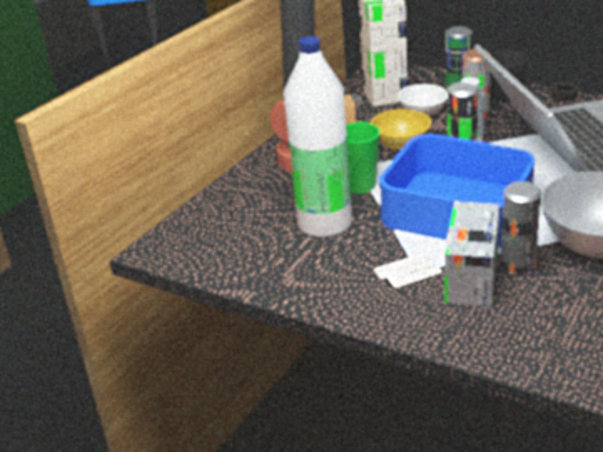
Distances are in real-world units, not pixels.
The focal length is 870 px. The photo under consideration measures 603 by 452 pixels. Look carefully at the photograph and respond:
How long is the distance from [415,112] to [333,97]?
1.329 feet

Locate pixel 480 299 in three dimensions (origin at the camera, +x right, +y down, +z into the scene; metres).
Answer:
(0.249, 0.102, 1.202)

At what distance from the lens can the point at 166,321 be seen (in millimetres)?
1702

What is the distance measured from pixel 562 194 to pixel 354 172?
1.133ft

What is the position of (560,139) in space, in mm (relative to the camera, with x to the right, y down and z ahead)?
(420, -141, 1377)

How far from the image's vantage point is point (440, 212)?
1.325 m

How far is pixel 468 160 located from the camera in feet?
4.835

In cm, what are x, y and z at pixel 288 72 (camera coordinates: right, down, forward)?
(-2.1, -26.0, 147.9)

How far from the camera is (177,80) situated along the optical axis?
5.127 ft

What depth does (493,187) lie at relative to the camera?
1462 mm

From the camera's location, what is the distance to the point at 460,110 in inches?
58.96

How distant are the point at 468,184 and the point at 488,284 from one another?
0.332 m

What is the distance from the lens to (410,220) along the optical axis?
4.466ft

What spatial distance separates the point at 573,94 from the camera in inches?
67.48

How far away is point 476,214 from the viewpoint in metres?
1.247
